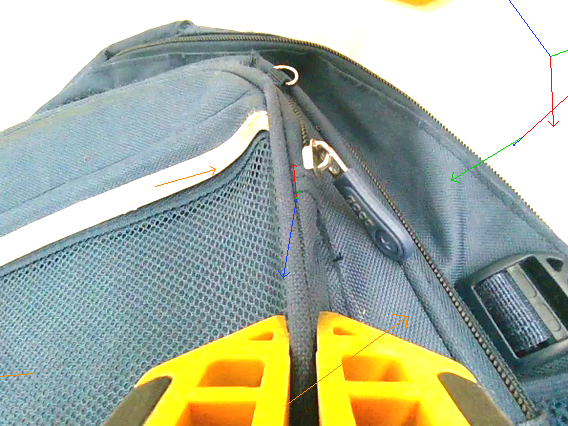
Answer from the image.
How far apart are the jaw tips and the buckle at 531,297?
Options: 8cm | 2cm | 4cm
8cm
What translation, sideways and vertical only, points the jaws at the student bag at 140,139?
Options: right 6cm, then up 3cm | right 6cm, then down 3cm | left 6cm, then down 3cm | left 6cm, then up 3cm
left 6cm, then up 3cm
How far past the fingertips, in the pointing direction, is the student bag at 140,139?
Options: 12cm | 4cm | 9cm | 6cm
6cm
